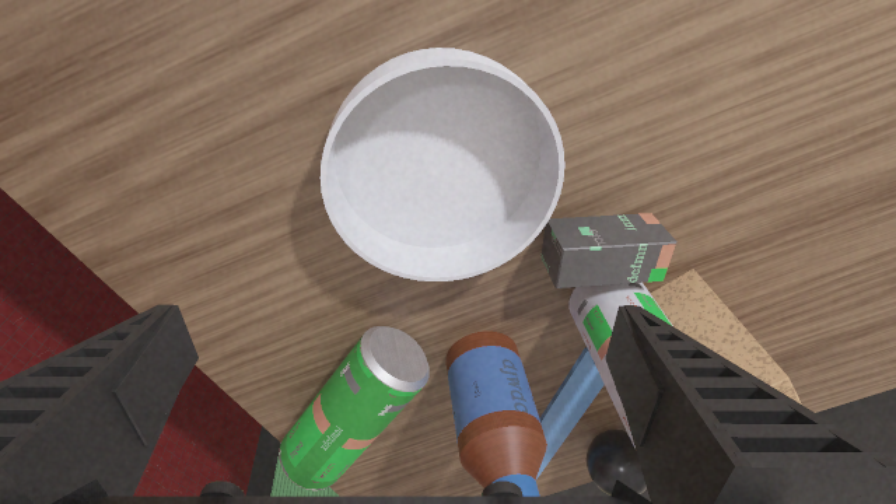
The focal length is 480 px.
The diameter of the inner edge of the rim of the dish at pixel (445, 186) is 4.6 inches.
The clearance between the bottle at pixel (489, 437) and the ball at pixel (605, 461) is 4.7 inches.
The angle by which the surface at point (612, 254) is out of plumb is 89°.
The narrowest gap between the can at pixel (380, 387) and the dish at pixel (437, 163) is 2.4 inches.
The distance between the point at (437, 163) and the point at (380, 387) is 5.6 inches.
